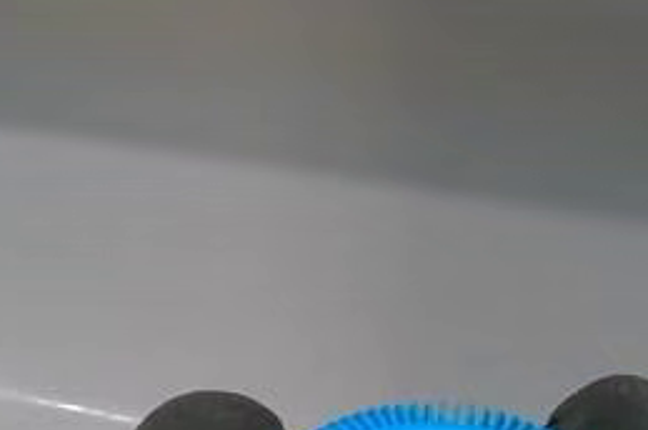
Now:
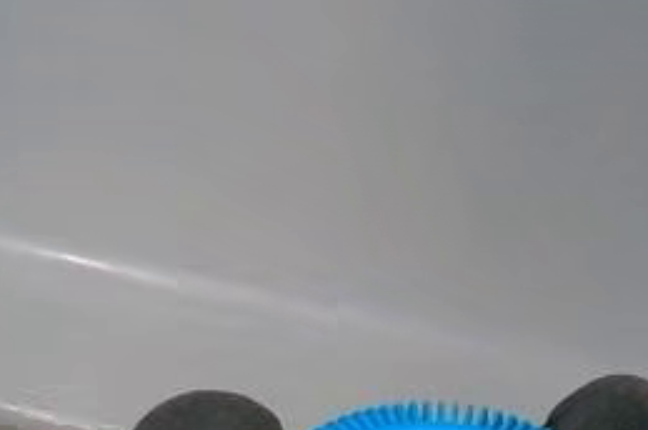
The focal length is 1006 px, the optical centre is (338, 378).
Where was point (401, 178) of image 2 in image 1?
[327, 349]
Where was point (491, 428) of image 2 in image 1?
on the gripper
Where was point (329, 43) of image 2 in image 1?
[261, 253]
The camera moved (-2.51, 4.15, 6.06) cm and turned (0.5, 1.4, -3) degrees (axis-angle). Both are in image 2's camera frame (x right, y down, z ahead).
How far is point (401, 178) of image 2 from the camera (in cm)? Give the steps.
Match in image 1: (327, 349)
Lens distortion: small
With the camera's turn undone = (327, 349) rotated by (-0.5, -1.4, 3) degrees = (304, 357)
Shift in y = 357 - 178 = 179 px
Pixels from centre = 357 - 378 = -21 px
Depth = (focal length * move down - pixels from centre * move ahead) / shift = (1006 * 4.15 - (-21) * 6.06) / 179 = (4174.9 - (-127.26)) / 179 = 4302.16 / 179 = 24.0 cm
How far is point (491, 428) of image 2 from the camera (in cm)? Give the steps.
Match in image 1: it moves with the camera, so can't triangulate
Depth by eye ~ 8.2 cm
